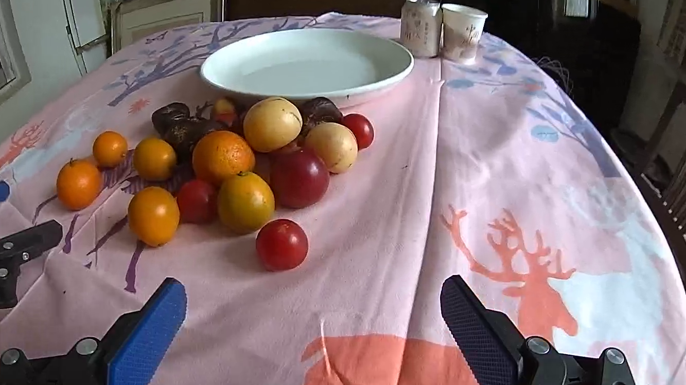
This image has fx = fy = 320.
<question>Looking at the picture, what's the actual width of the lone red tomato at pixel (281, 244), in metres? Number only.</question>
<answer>0.03</answer>
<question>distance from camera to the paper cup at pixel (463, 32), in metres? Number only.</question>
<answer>0.39</answer>
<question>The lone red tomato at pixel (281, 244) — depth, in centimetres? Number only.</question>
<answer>17</answer>
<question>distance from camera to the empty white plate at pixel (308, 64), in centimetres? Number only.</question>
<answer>40</answer>
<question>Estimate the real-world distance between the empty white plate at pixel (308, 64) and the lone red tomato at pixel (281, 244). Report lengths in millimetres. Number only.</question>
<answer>309</answer>
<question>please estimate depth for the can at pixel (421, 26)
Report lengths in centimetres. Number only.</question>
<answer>40</answer>
